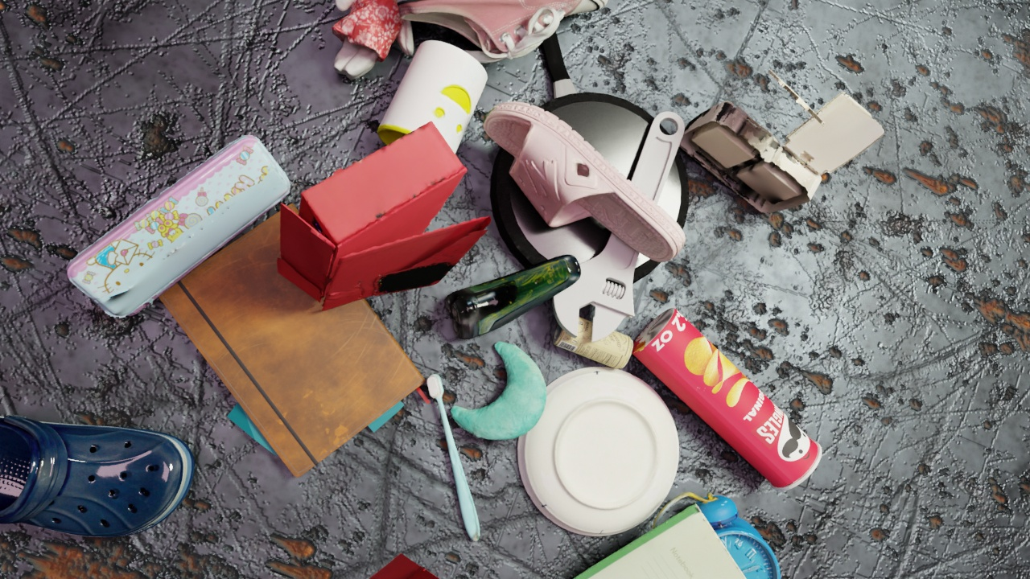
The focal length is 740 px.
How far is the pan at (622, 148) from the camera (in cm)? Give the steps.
Edge pixels: (553, 35), (553, 258)
True span across the line of sight ≈ 24.8 cm
Apparent span = 258 − 35 = 223 px
Depth = focal length × true span / apparent span = 740 × 24.8 / 223 = 82.3 cm
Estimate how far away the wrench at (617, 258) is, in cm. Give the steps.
Edge pixels: (684, 122), (567, 332)
True span across the line of sight ≈ 25.8 cm
Apparent span = √((684 − 567)² + (332 − 122)²) = 240 px
Depth = focal length × true span / apparent span = 740 × 25.8 / 240 = 79.5 cm
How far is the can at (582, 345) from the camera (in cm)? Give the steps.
Edge pixels: (556, 331), (629, 359)
True span across the line of sight ≈ 8.5 cm
Apparent span = √((629 − 556)² + (359 − 331)²) = 78 px
Depth = focal length × true span / apparent span = 740 × 8.5 / 78 = 80.6 cm
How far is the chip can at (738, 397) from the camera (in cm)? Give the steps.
Edge pixels: (645, 326), (806, 478)
True span across the line of sight ≈ 24.1 cm
Apparent span = √((806 − 645)² + (478 − 326)²) = 221 px
Depth = focal length × true span / apparent span = 740 × 24.1 / 221 = 80.7 cm
